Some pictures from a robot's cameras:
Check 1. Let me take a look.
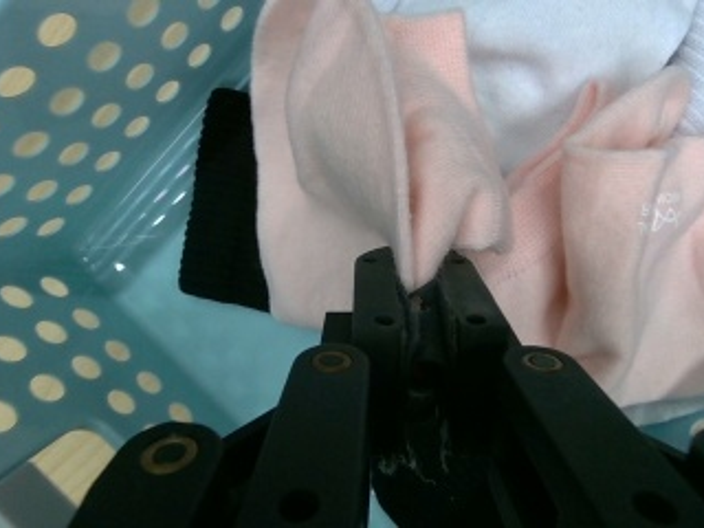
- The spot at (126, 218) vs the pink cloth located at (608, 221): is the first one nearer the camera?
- no
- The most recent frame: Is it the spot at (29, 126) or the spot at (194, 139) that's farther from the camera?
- the spot at (194, 139)
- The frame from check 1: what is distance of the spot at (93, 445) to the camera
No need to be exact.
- 194mm
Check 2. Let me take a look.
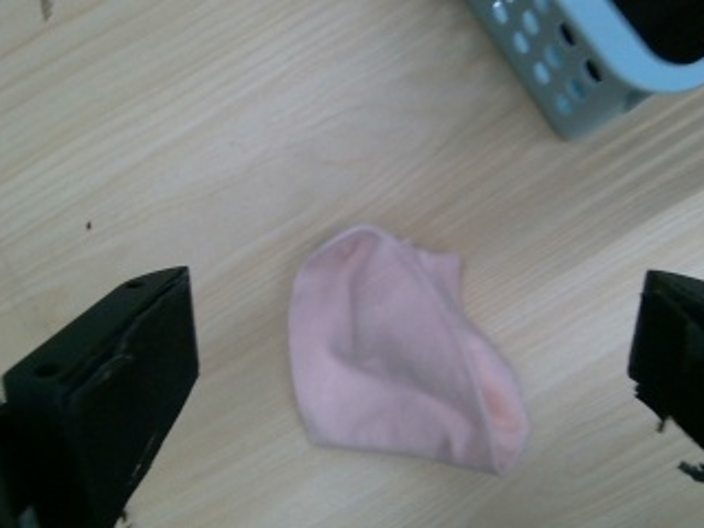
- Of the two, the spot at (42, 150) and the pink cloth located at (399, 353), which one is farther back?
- the spot at (42, 150)
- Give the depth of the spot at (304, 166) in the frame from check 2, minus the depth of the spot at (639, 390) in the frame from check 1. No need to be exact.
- 78mm
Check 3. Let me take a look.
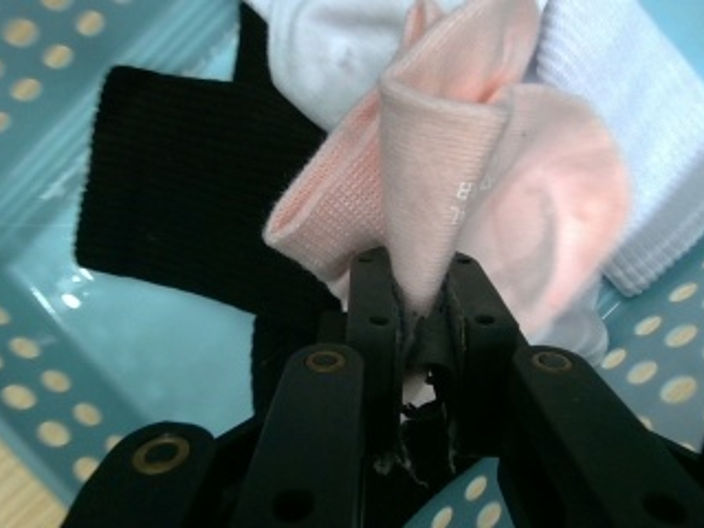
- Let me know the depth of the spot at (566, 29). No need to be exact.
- 147mm
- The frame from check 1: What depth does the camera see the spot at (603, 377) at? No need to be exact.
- 114mm
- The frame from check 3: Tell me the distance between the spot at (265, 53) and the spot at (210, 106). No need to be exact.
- 25mm
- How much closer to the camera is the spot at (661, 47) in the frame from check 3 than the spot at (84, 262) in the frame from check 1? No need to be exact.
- 24mm
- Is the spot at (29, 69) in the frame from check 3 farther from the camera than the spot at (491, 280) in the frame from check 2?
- no
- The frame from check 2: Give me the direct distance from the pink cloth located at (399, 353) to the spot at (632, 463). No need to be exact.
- 115mm
